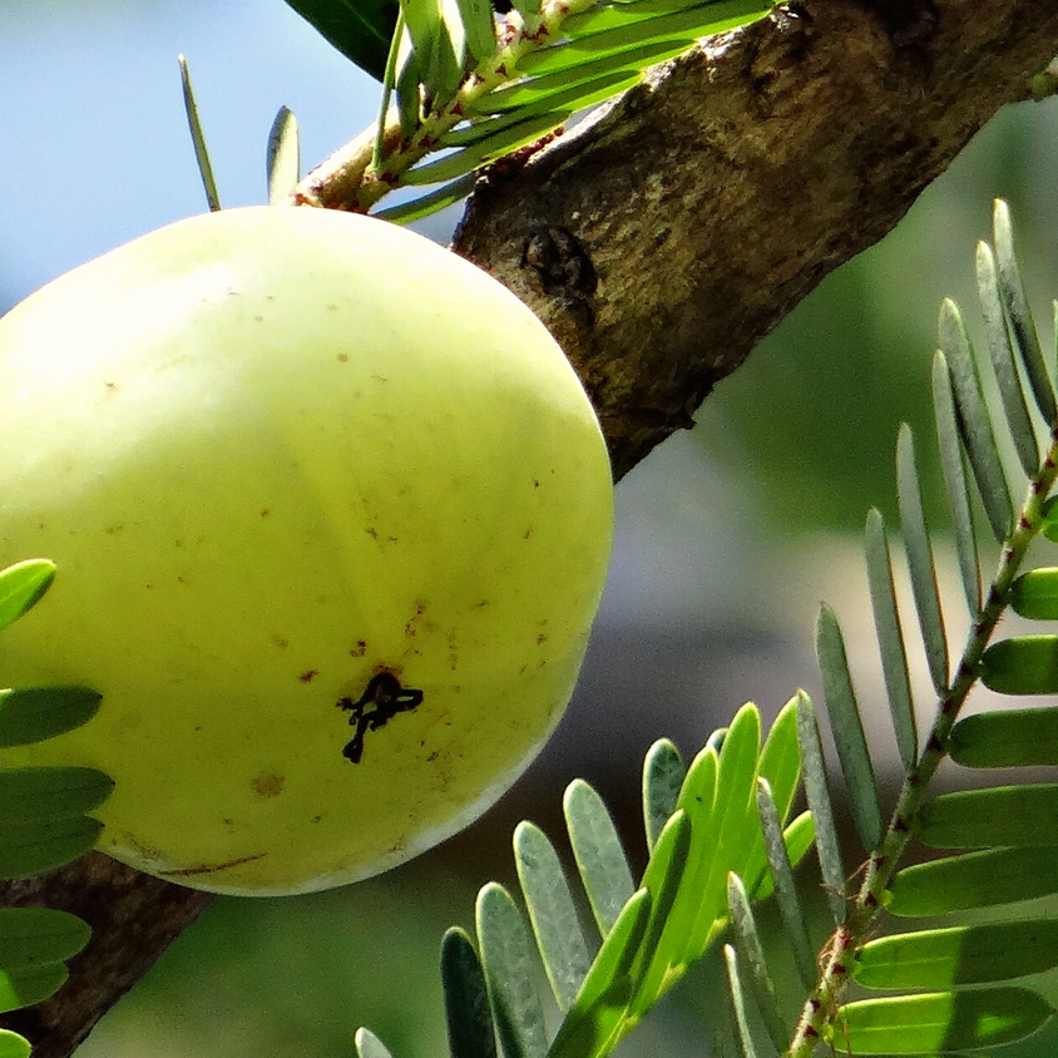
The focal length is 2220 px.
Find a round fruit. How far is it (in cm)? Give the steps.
Position in the image: (276, 539)
Opposite edges: (39, 292), (508, 782)
Span in pixels = sqrt((508 - 39)**2 + (782 - 292)**2) = 678 px
True span ~ 2.9 cm
Depth = focal length * true span / span in pixels = 2220 * 2.9 / 678 = 9.5 cm
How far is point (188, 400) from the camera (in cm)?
9.1
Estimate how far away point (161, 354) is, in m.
0.09
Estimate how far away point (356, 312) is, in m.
0.09
